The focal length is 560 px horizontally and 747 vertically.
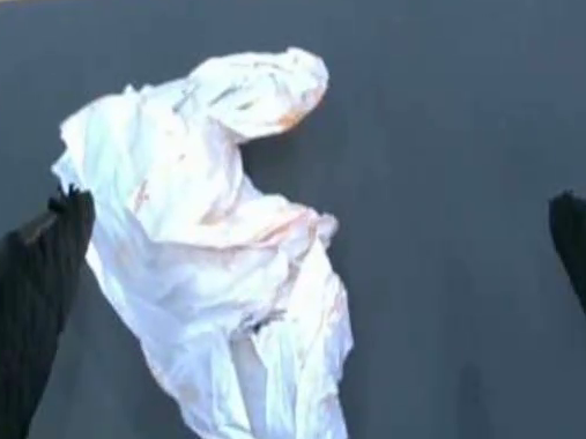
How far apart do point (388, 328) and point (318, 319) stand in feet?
0.08

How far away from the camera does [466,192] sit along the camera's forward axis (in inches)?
6.67

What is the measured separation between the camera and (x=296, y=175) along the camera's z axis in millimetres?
168

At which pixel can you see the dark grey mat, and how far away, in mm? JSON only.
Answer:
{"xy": [533, 84], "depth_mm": 190}

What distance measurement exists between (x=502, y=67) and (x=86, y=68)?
138mm

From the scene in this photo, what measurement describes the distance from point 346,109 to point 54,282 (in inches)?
4.04

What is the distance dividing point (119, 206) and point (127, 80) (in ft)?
0.17

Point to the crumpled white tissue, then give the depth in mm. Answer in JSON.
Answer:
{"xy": [222, 257], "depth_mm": 137}

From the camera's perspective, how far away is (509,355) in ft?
0.49

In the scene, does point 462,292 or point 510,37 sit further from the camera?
point 510,37

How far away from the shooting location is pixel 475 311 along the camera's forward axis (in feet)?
0.50

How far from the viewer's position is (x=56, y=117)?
0.567 feet

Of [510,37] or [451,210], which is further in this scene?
[510,37]

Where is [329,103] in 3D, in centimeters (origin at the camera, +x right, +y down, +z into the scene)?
(1.1, -2.8, 18.1)

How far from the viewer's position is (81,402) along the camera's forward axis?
0.14 meters

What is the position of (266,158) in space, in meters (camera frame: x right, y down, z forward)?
(-0.008, -0.014, 0.170)

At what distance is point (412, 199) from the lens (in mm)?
167

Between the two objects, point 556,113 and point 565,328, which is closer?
point 565,328

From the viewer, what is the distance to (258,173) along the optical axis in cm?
16.7
